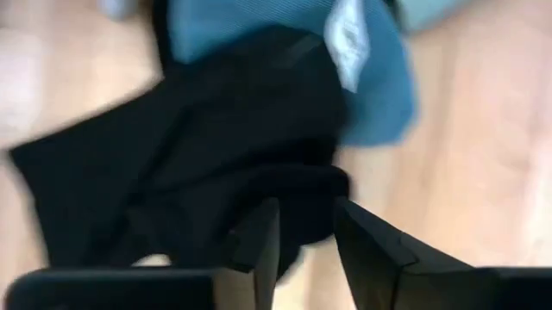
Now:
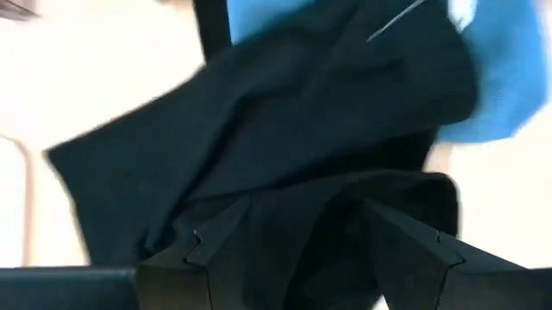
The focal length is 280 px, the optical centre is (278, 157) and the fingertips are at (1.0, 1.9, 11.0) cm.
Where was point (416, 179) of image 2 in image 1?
[318, 173]
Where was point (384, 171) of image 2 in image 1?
[291, 168]
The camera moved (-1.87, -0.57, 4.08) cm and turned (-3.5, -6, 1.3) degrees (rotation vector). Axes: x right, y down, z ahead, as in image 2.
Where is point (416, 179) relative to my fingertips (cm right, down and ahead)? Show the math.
In image 1: (318, 173)
Lens distortion: small
Without the rotation = (318, 173) rotated by (3.5, 6, -1.3) degrees = (349, 155)
Shift in x = 349 − 416 = -67 px
Pixels from centre = 349 − 278 = 71 px
Depth = (focal length × move right − pixels from centre × move ahead) ÷ shift = (280 × (-1.87) − 71 × 4.08) ÷ (-67) = (-523.6 − 289.68) ÷ (-67) = -813.28 ÷ (-67) = 12.1 cm
Right of the camera = (x − centre x) × depth ÷ focal length = (416 − 278) × 12.1 ÷ 280 = 6.0 cm
Down from the camera = (y − centre y) × depth ÷ focal length = (179 − 157) × 12.1 ÷ 280 = 1.0 cm
From the fingertips = (right, down, depth) − fingertips = (6.0, 1.0, 12.1) − (1.0, 1.9, 11.0) = (5.0, -0.9, 1.1) cm
Would the fingertips close on that exact spot? maybe
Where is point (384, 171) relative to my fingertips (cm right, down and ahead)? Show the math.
In image 1: (291, 168)
Lens distortion: small
Without the rotation = (291, 168) rotated by (3.5, 6, -1.3) degrees = (321, 150)
Shift in x = 321 − 384 = -63 px
Pixels from centre = 321 − 278 = 43 px
Depth = (focal length × move right − pixels from centre × move ahead) ÷ shift = (280 × (-1.87) − 43 × 4.08) ÷ (-63) = (-523.6 − 175.44) ÷ (-63) = -699.04 ÷ (-63) = 11.1 cm
Right of the camera = (x − centre x) × depth ÷ focal length = (384 − 278) × 11.1 ÷ 280 = 4.2 cm
Down from the camera = (y − centre y) × depth ÷ focal length = (171 − 157) × 11.1 ÷ 280 = 0.6 cm
From the fingertips = (right, down, depth) − fingertips = (4.2, 0.6, 11.1) − (1.0, 1.9, 11.0) = (3.2, -1.3, 0.1) cm
Would the fingertips close on that exact spot? maybe
